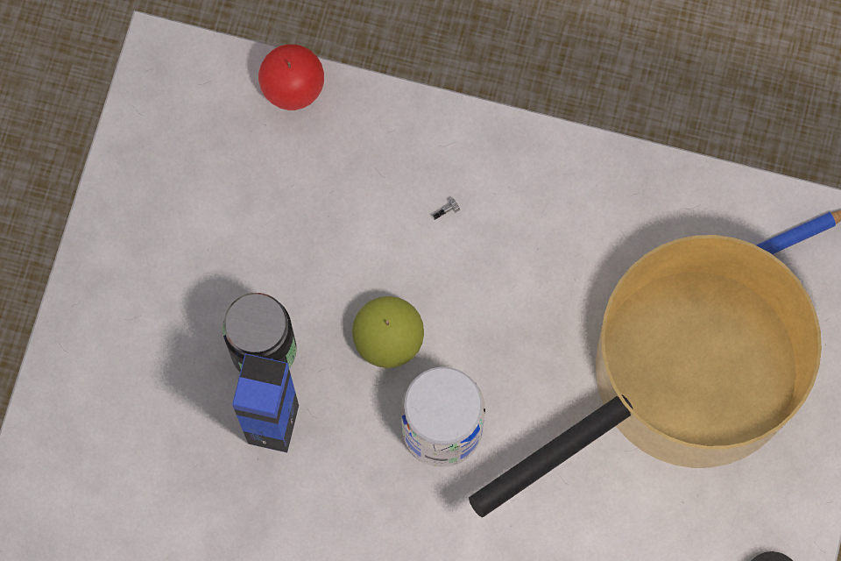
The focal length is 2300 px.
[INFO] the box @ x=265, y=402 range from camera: 2.00 m
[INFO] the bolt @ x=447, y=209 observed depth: 2.23 m
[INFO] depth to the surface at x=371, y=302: 2.16 m
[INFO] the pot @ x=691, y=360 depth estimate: 2.19 m
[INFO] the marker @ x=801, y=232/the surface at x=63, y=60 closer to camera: the marker @ x=801, y=232
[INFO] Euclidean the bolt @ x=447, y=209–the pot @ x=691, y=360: 0.28 m
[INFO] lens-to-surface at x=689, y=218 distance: 2.23 m
